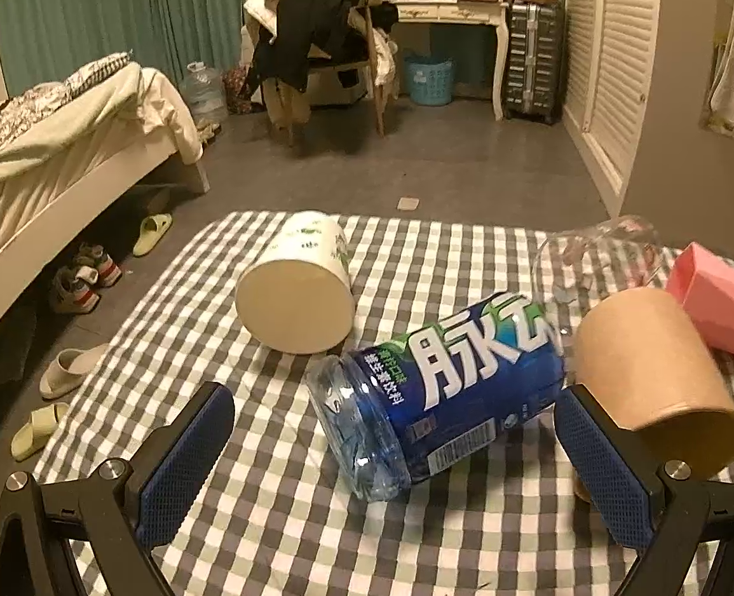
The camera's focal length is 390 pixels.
In this image, the depth of the pink faceted cup at (719, 301) is roughly 17.9 cm.
The distance separating the desk at (452, 12) and the brown paper cup at (658, 380) is roughly 219.8 cm.
The estimated depth of the checked table at (407, 571) from the camera is 14.6 cm.
By my estimate, the desk at (452, 12) is 164.1 cm from the camera.
The distance from the camera to the cut blue-label plastic bottle cup at (439, 393) is 14.6 cm.
The distance of the pink faceted cup at (719, 301) from the white paper cup at (296, 282) is about 27.2 cm.
Relative to the camera, the brown paper cup at (658, 380) sits at a depth of 11.9 cm.
The wardrobe at (630, 31) is more remote from the camera than pixel (391, 288) by 62.3 cm.
